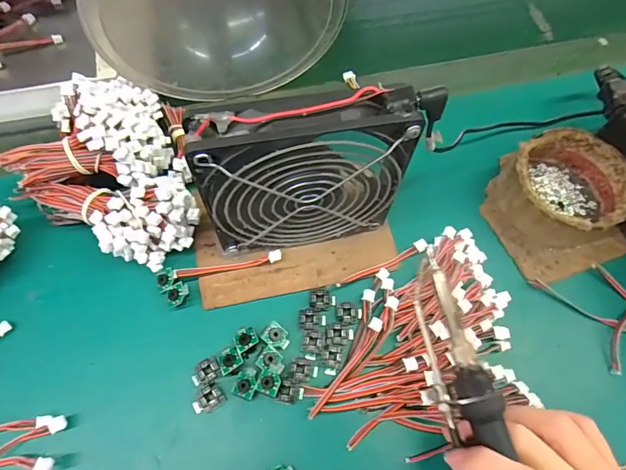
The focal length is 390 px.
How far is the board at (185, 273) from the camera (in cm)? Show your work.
Edges: (157, 282), (280, 250)
Real span ≈ 8.9 cm
Span in pixels = √((280 - 157)² + (282 - 250)²) = 127 px
Depth = focal length × real span / span in pixels = 390 × 8.9 / 127 = 27.3 cm
